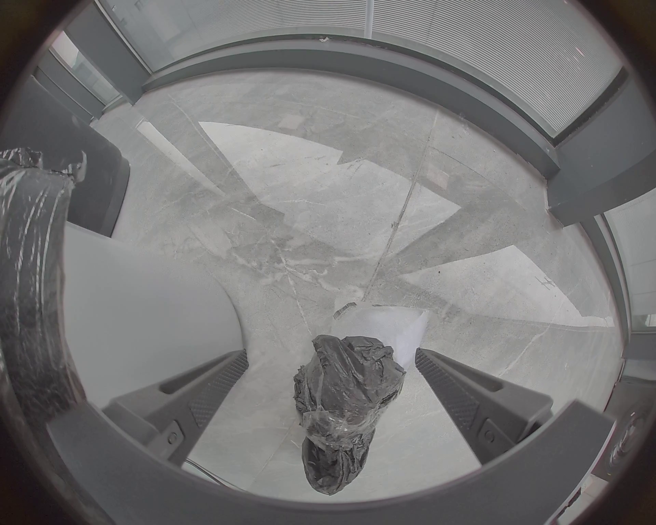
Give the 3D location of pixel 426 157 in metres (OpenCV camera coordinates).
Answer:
(0.130, -0.137, 0.187)

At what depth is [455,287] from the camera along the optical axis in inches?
6.56

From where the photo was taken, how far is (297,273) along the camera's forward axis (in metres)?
0.183

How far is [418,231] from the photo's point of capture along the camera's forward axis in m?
0.177

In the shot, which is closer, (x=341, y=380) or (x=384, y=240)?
(x=341, y=380)

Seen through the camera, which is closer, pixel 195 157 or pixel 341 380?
pixel 341 380

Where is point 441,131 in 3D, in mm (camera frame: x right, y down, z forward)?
(169, -192, 190)

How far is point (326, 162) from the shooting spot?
19.5 centimetres

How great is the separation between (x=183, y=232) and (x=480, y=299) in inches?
15.24

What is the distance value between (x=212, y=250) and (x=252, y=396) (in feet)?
0.606

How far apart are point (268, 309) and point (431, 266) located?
181mm

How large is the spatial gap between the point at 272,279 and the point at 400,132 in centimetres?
25.2

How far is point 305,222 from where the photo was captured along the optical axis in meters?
0.188

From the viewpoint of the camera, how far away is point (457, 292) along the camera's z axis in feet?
0.544

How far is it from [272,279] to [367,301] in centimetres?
10.3

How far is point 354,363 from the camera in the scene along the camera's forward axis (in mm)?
95

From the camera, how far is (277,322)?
0.179m

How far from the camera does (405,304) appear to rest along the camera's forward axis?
0.560 feet

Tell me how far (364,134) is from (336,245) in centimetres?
15.5

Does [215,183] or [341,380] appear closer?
[341,380]

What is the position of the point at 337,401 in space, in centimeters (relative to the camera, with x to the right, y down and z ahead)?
(0.7, 8.9, 9.6)
